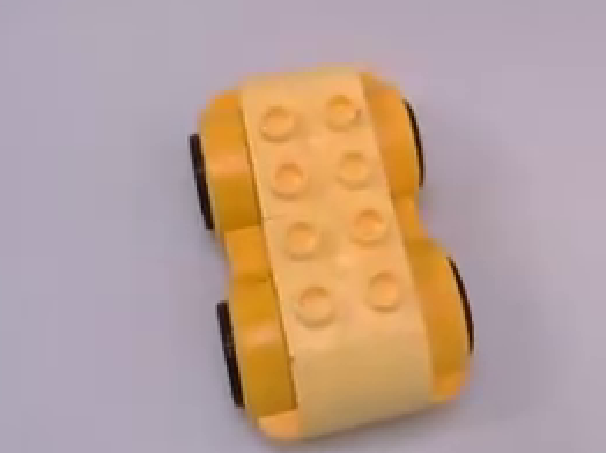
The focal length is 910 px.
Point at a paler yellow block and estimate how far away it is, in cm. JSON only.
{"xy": [348, 322], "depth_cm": 20.5}
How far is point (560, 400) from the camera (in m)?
0.239
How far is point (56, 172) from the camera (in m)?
0.257
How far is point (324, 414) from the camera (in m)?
0.208
